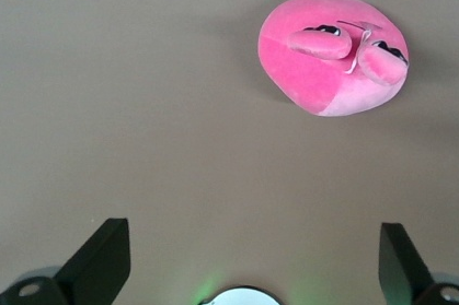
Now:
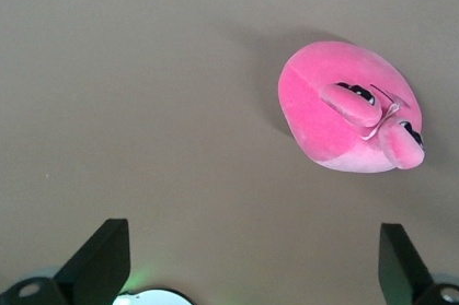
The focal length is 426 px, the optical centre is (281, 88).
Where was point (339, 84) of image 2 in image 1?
[303, 30]
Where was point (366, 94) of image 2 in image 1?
[331, 29]
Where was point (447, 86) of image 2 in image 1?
[420, 0]
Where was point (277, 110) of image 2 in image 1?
[272, 83]
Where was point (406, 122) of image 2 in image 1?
[380, 42]
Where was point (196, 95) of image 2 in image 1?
[194, 97]
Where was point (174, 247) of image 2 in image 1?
[229, 245]
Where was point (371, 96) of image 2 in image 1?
[337, 29]
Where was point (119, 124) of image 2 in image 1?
[137, 149]
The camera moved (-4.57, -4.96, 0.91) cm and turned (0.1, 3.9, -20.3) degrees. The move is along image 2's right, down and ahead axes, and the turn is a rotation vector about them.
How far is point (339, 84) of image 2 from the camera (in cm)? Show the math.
Same point in image 1: (303, 30)
Lens distortion: small
Without the rotation = (303, 30) rotated by (-0.1, -3.9, 20.3) degrees = (293, 37)
Disparity in y = 37 - 84 = -47 px
Pixels from centre = 37 - 88 = -51 px
Depth = (focal length * move down - pixels from centre * move ahead) / disparity = (426 * (-4.96) - (-51) * 0.91) / (-47) = (-2112.96 - (-46.41)) / (-47) = -2066.55 / (-47) = 44.0 cm
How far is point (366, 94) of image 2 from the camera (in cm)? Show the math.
Same point in image 1: (331, 29)
Lens distortion: small
Without the rotation = (331, 29) rotated by (-0.1, -3.9, 20.3) degrees = (319, 46)
Disparity in y = 46 - 94 = -48 px
Pixels from centre = 46 - 88 = -42 px
Depth = (focal length * move down - pixels from centre * move ahead) / disparity = (426 * (-4.96) - (-42) * 0.91) / (-48) = (-2112.96 - (-38.22)) / (-48) = -2074.74 / (-48) = 43.2 cm
